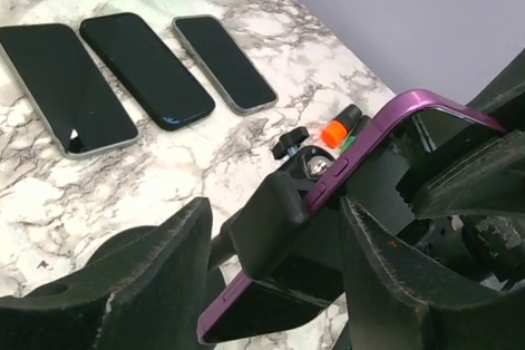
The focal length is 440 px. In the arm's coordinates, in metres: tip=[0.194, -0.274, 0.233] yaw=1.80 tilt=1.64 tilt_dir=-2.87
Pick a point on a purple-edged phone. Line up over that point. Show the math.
Purple-edged phone: at (242, 297)
Where the gripper would land: (274, 207)
Offset right in the picture ~ 0.008 m (as if seen from straight overhead; perspective puts the point's pixel left of the landing spot)
Offset up in the picture ~ -0.013 m
Picture right, in the arm's axes = (cos(yaw), sin(yaw)) = (cos(1.80), sin(1.80)) = (-0.227, 0.974)
Picture up, in the arm's axes = (-sin(yaw), cos(yaw)) = (-0.974, -0.227)
Move = offset right * picture right + offset up * picture up = 0.008 * (-0.227, 0.974) + (-0.013) * (-0.974, -0.227) = (0.011, 0.011) m
New position = tip + move = (0.194, -0.274) + (0.011, 0.011) = (0.205, -0.263) m
Length of the move = sqrt(0.011**2 + 0.011**2) = 0.016 m
Lined up already (within 0.02 m)? 0.016 < 0.02, so yes
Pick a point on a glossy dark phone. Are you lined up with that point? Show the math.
Glossy dark phone: at (244, 90)
Where the gripper would land: (274, 207)
Offset right in the picture ~ 0.056 m (as if seen from straight overhead; perspective puts the point's pixel left of the landing spot)
Offset up in the picture ~ 0.325 m
Picture right, in the arm's axes = (cos(yaw), sin(yaw)) = (cos(1.80), sin(1.80)) = (-0.227, 0.974)
Picture up, in the arm's axes = (-sin(yaw), cos(yaw)) = (-0.974, -0.227)
Move = offset right * picture right + offset up * picture up = 0.056 * (-0.227, 0.974) + 0.325 * (-0.974, -0.227) = (-0.329, -0.019) m
New position = tip + move = (0.194, -0.274) + (-0.329, -0.019) = (-0.135, -0.293) m
Length of the move = sqrt((-0.329)**2 + (-0.019)**2) = 0.330 m
Lined up (within 0.02 m)? 0.330 >= 0.02, so no
